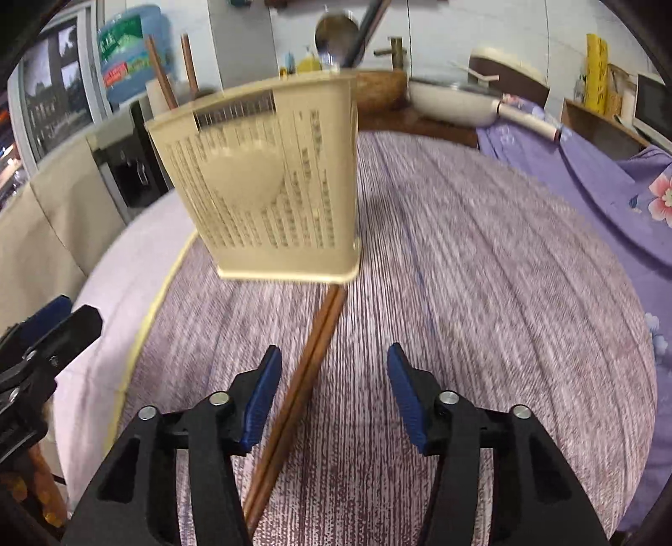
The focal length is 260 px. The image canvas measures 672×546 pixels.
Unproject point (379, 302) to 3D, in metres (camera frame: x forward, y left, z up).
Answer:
(0.195, -0.033, -0.015)

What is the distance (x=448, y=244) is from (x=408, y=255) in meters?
0.046

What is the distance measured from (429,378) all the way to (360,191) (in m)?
0.269

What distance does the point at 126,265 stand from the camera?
26.8 centimetres

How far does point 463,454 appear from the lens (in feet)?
0.166

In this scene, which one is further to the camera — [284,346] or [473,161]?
[473,161]

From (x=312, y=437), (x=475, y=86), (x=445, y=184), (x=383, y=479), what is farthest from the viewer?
(x=475, y=86)

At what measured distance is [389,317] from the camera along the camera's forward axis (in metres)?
0.184

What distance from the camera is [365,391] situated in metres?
0.149

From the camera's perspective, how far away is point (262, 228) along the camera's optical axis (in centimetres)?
17.9

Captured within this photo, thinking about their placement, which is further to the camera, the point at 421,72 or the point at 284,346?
the point at 421,72

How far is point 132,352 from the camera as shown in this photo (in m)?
0.177

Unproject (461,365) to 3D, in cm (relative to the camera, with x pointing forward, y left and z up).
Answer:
(15.1, -8.4, -5.5)

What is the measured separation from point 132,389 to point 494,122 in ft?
2.851

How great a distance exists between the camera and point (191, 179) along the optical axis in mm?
150

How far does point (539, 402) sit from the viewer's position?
0.121 metres

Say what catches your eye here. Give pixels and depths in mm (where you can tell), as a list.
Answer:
- floral purple cloth (609, 181)
- purple woven cloth (483, 294): 188 mm

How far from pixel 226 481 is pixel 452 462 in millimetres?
56
